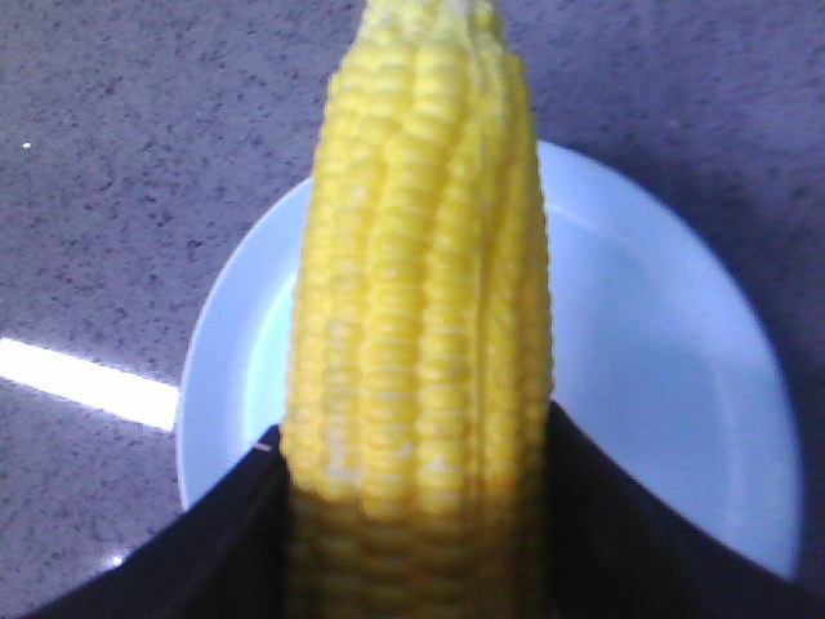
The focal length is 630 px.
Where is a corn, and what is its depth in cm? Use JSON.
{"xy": [419, 396], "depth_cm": 8.8}
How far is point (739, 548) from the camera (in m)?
0.154
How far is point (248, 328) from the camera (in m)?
0.227
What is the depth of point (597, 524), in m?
0.085
